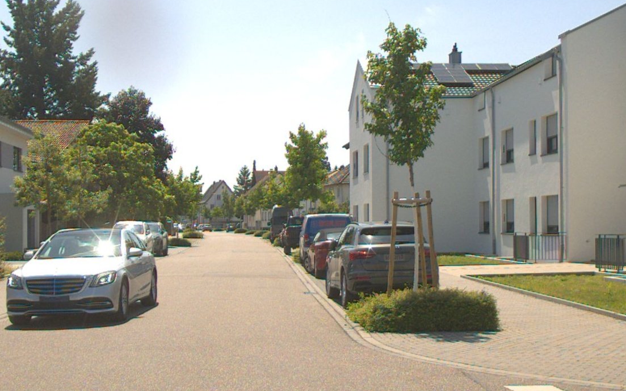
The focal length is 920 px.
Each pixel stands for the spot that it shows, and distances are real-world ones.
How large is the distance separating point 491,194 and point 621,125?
32.9 feet

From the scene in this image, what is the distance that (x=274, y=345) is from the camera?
1192 centimetres

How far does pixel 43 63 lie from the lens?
7764cm

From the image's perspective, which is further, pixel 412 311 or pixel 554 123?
pixel 554 123

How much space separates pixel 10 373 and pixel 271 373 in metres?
2.81

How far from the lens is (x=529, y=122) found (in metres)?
36.4

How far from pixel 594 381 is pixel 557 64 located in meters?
25.5

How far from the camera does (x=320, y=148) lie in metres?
39.5

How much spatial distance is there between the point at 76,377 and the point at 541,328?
282 inches

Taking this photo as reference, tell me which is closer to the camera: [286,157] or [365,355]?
[365,355]

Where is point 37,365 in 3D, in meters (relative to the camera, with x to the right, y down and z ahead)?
(-3.09, 1.82, 10.20)

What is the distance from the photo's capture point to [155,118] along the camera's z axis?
79.4m

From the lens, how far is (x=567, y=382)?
9176 mm

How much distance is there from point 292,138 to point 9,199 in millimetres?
14680

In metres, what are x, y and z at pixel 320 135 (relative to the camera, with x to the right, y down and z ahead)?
(0.34, -2.46, 39.45)

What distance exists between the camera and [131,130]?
7743 centimetres

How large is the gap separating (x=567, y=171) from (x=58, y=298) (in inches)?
865

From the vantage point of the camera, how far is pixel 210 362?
404 inches

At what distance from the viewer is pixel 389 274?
16880 millimetres

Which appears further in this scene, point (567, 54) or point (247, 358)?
point (567, 54)

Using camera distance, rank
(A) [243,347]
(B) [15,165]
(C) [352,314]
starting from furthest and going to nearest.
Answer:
(B) [15,165]
(C) [352,314]
(A) [243,347]

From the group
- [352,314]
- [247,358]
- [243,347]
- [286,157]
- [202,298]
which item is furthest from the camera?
[286,157]

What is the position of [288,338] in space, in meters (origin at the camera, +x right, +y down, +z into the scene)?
(-0.34, 1.90, 12.76)
